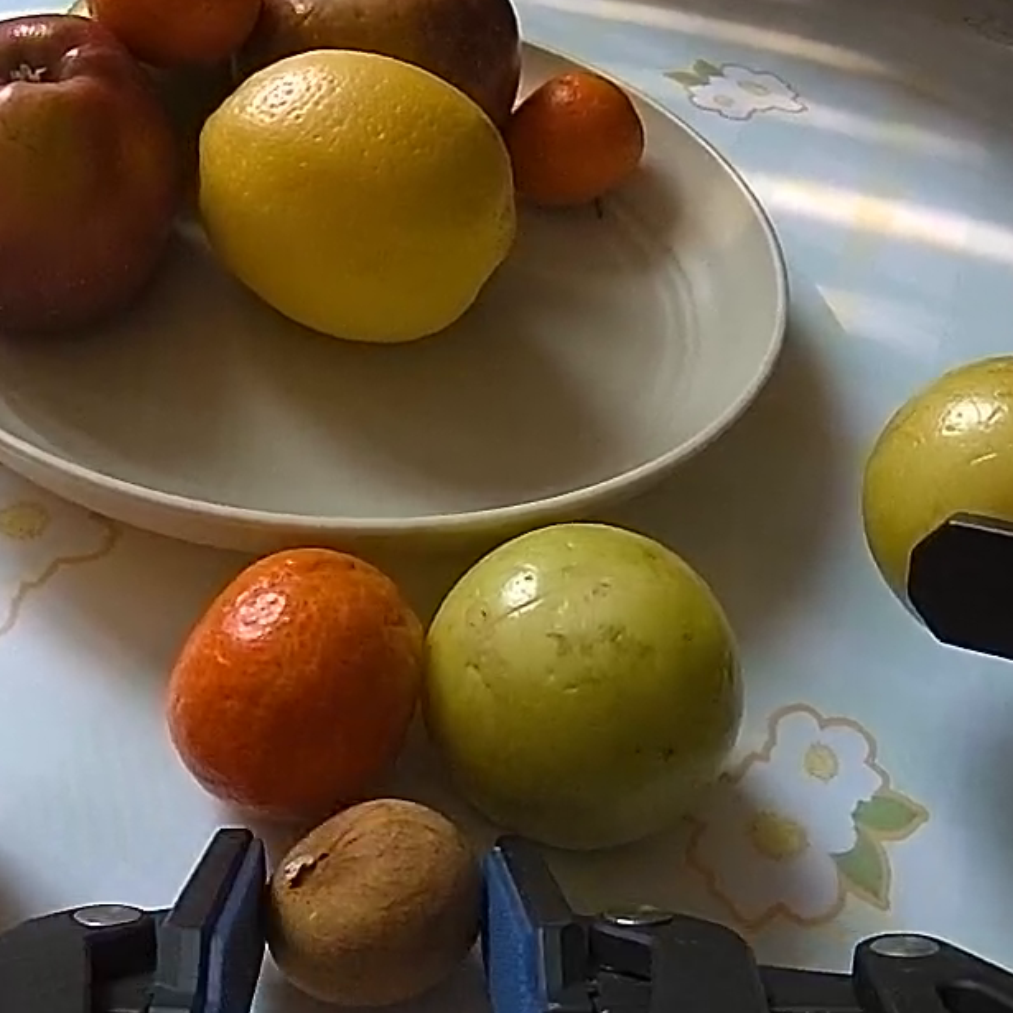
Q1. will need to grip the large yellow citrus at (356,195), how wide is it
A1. Around 6.1 centimetres across.

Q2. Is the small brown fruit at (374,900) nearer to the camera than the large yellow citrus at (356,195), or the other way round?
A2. Going with the small brown fruit.

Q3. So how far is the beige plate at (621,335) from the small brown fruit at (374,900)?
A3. Around 16.1 centimetres.

